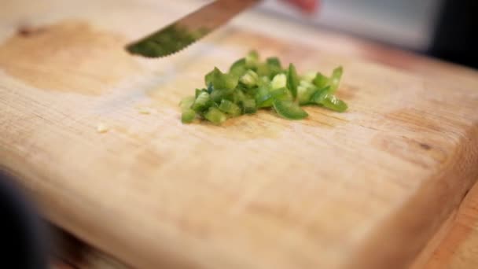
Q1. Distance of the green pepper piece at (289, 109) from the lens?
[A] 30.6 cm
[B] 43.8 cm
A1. B

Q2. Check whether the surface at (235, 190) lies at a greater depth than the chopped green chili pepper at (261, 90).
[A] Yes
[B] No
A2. B

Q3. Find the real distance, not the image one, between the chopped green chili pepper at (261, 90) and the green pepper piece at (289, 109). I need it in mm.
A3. 20 mm

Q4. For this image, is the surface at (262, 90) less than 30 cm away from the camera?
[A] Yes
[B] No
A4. B

